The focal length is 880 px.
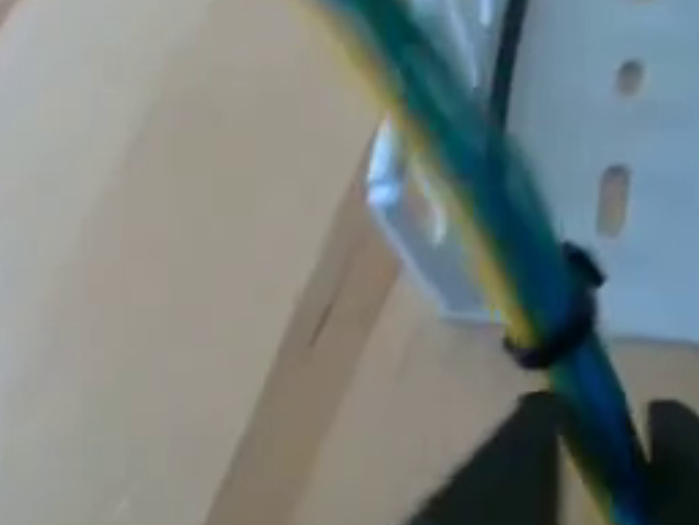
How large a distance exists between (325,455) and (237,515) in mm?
17

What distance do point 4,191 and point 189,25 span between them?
50 millimetres

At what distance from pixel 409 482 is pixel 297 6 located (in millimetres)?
101

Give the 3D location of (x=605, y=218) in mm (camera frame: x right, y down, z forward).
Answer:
(44, -8, 149)

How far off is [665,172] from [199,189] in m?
0.088

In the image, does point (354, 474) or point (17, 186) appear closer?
point (354, 474)

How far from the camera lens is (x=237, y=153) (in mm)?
178

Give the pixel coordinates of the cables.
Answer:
(466,191)

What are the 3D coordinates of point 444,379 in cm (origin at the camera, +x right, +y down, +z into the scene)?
(1.6, 2.0, 14.7)

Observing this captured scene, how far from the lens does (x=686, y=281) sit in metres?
0.140

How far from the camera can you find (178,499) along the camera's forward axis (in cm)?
15.4

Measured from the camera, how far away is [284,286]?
163 millimetres

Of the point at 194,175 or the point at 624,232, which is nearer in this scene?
the point at 624,232

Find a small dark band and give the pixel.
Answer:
[558,314]

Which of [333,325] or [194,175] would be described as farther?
[194,175]

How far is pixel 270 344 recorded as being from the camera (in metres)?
0.160

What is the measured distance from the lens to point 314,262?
0.163m

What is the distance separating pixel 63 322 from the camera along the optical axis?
6.87 inches

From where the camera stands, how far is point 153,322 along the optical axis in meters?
0.169
